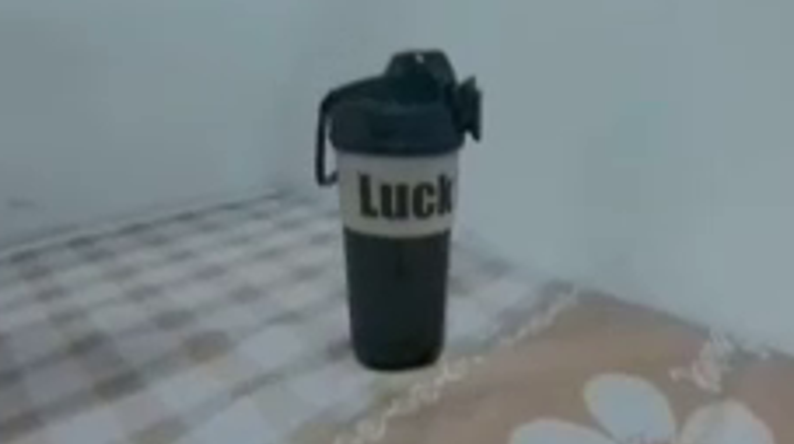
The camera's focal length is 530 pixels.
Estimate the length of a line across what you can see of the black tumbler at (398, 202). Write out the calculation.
Real span: about 21.8 cm
Endpoints: (398, 54), (398, 368)
Span in pixels = 368 - 54 = 314 px
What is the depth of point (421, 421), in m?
0.335
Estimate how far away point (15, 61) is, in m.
0.550
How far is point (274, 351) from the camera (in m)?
0.407
